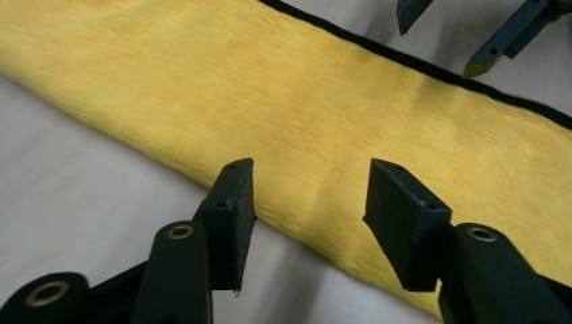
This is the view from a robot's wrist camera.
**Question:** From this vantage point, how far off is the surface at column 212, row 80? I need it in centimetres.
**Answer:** approximately 17.2 centimetres

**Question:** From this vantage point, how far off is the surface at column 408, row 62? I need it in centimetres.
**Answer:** approximately 19.9 centimetres

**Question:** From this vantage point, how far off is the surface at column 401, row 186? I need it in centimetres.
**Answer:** approximately 7.7 centimetres

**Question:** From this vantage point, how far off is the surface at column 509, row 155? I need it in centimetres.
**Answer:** approximately 17.2 centimetres

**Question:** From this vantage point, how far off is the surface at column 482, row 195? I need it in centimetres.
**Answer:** approximately 15.5 centimetres

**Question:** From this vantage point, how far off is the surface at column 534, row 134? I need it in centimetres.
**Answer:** approximately 18.5 centimetres

